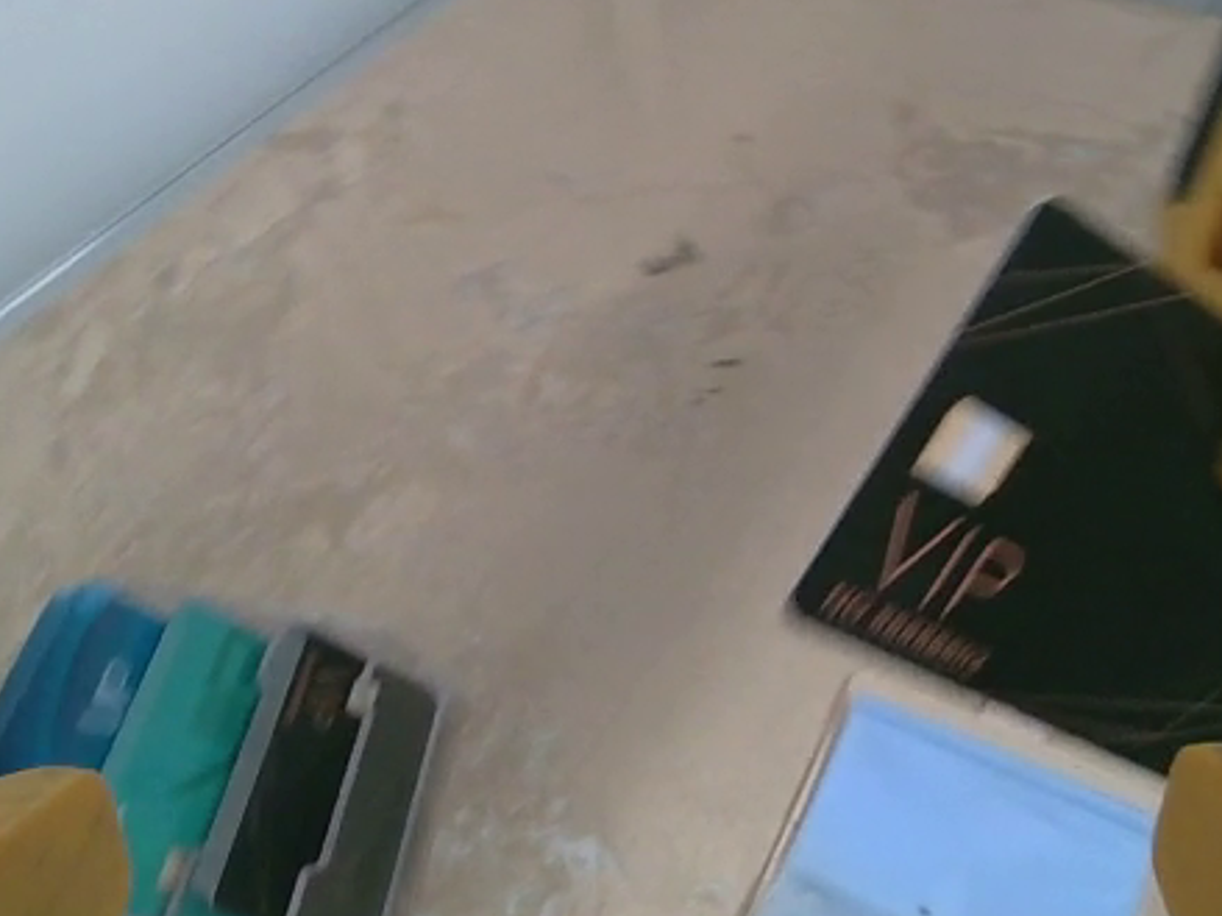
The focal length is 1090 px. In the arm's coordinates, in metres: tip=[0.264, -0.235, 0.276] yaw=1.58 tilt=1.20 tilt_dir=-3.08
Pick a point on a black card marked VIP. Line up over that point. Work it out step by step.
Black card marked VIP: pixel (1103, 510)
Going straight down, the gripper lands: below the image
Gap right in the image ~ 0.054 m
Gap up in the image ~ 0.041 m
Image right, in the arm's axes = (cos(yaw), sin(yaw)) = (cos(1.58), sin(1.58)) = (-0.009, 1.000)
Image up, in the arm's axes = (-sin(yaw), cos(yaw)) = (-1.000, -0.009)
Move = gap right * image right + gap up * image up = 0.054 * (-0.009, 1.000) + 0.041 * (-1.000, -0.009) = (-0.041, 0.054) m
Goal = tip + move = (0.264, -0.235) + (-0.041, 0.054) = (0.223, -0.181) m
Distance to move = sqrt((-0.041)**2 + 0.054**2) = 0.068 m
Lined up already (within 0.02 m)? 0.068 >= 0.02, so no
